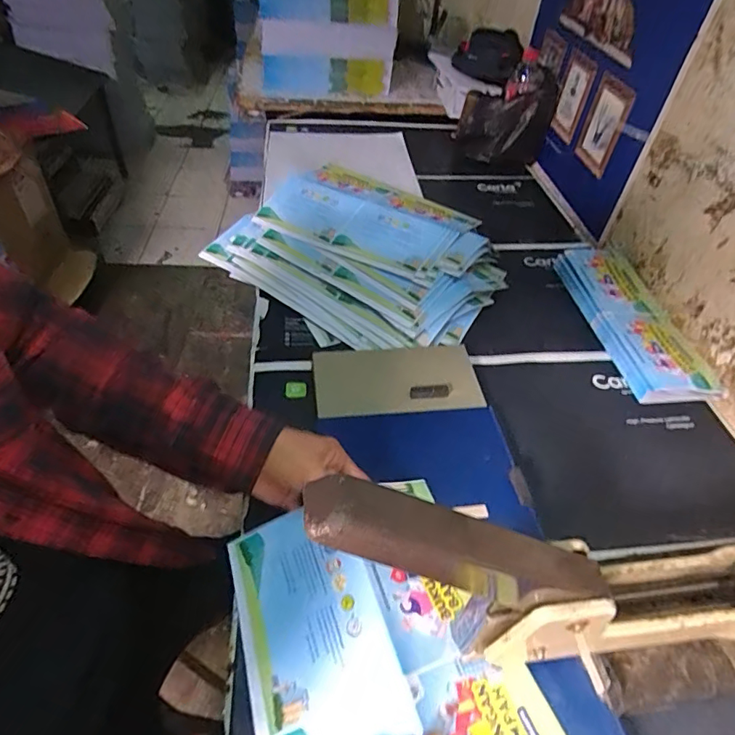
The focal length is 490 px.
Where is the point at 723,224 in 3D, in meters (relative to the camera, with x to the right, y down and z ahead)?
(0.479, -0.193, 0.657)

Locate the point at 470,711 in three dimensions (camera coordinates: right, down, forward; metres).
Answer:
(0.077, 0.256, 0.364)

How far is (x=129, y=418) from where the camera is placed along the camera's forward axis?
40.3 centimetres

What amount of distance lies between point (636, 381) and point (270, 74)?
116.6 centimetres

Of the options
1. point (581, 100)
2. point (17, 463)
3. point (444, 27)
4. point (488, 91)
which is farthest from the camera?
point (444, 27)

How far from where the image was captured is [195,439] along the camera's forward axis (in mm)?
402

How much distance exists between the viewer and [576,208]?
104.9 centimetres

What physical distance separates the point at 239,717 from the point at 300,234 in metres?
0.62

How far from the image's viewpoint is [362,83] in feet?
4.39

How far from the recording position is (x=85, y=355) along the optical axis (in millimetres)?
399

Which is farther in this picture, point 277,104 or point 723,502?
point 277,104

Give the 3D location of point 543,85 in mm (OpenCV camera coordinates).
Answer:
(377, -604, 1046)

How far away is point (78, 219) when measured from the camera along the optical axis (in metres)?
2.29

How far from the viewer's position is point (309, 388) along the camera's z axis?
62.4 centimetres

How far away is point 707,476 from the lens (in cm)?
57.5

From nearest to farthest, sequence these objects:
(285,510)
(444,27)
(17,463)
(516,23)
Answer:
(17,463) < (285,510) < (516,23) < (444,27)

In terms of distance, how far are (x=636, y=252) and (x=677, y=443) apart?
1.265 ft

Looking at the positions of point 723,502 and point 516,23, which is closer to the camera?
point 723,502

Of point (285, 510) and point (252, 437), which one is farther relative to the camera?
point (285, 510)

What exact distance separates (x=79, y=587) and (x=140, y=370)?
0.34 m

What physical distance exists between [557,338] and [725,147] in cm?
33.0

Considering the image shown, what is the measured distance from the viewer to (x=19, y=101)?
1.95m

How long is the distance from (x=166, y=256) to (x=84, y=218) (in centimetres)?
43.9
